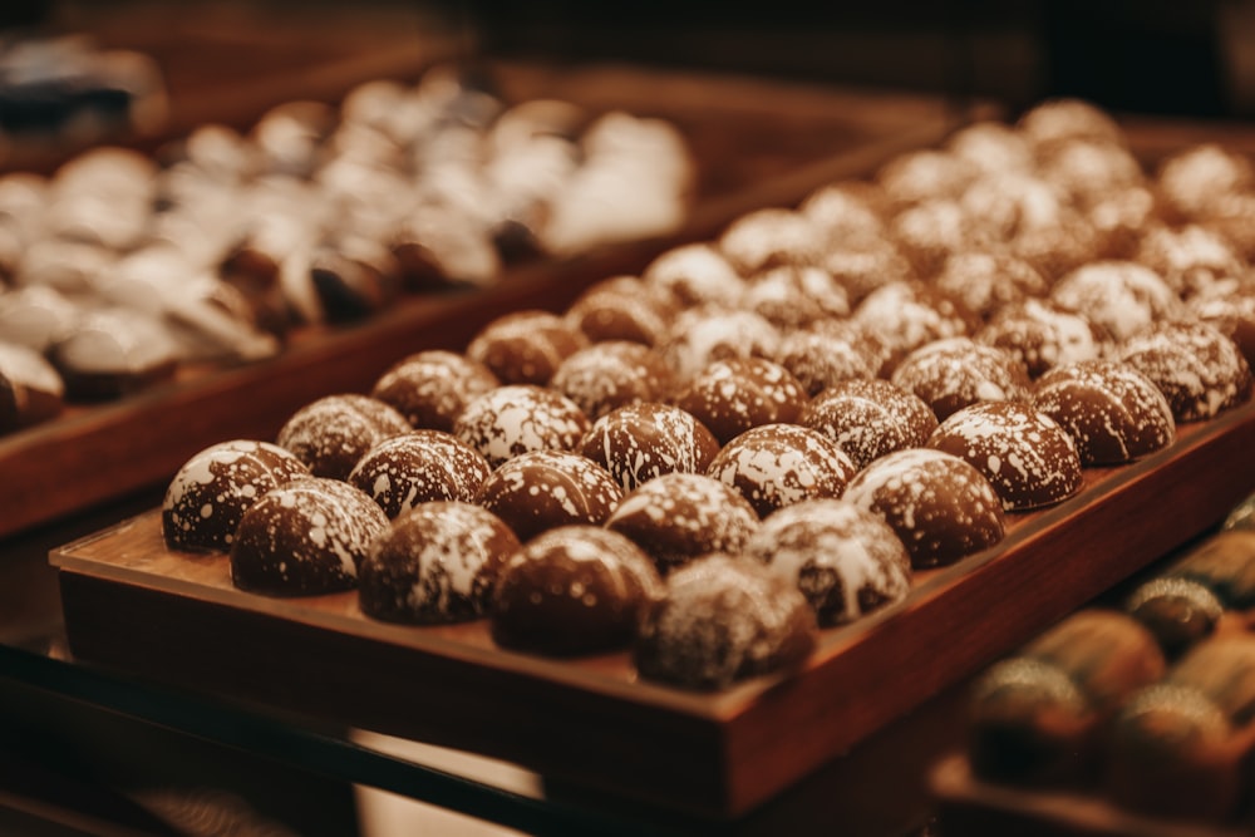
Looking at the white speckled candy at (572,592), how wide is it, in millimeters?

Around 30 millimeters, I'd say.

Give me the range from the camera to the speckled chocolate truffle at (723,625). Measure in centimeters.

Estimated at 42 centimeters.

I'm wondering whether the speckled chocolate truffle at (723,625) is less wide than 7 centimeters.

Yep

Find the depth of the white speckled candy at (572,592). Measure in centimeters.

The depth is 44 centimeters.

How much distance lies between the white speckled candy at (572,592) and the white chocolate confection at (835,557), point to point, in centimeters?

approx 5 centimeters

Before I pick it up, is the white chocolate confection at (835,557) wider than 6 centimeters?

Nope

